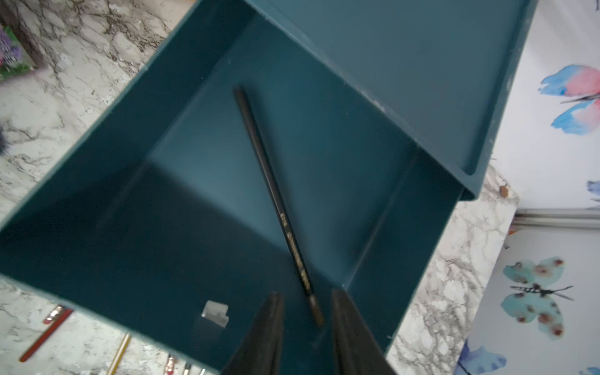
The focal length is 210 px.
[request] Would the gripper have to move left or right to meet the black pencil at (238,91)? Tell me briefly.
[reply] From the hand's current position, the black pencil at (238,91) is to the left.
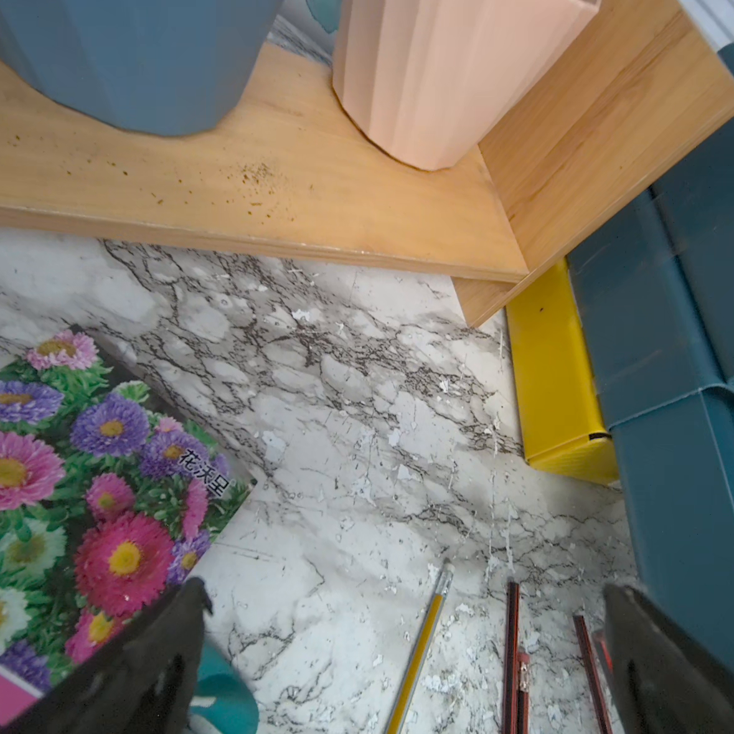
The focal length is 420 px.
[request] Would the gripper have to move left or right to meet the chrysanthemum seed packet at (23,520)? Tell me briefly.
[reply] From the hand's current position, the chrysanthemum seed packet at (23,520) is to the left.
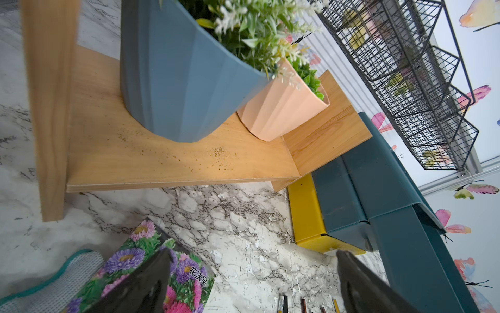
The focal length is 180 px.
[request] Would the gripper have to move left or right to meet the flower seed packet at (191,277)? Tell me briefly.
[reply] From the hand's current position, the flower seed packet at (191,277) is to the left.
